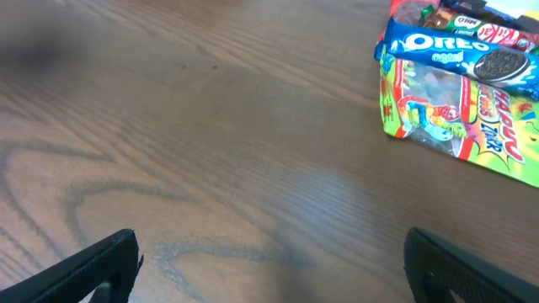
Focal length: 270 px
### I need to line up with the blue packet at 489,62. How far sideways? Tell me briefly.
Laterally, the blue packet at 489,62 lies away from the gripper tips by 9.7 inches right.

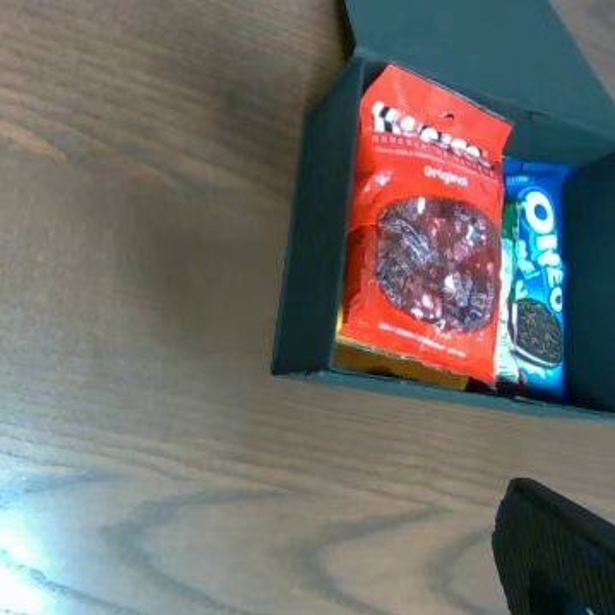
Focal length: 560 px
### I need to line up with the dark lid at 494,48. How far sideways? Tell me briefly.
Laterally, the dark lid at 494,48 lies away from the gripper tips by 6.7 inches right.

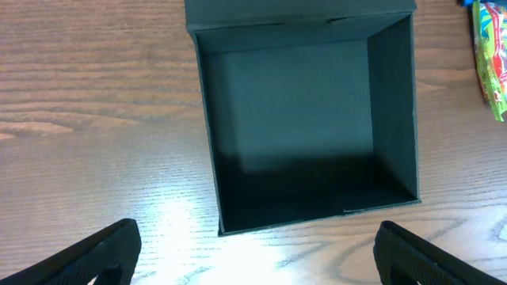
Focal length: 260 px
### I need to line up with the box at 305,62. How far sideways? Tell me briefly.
Laterally, the box at 305,62 lies away from the gripper tips by 2.3 inches right.

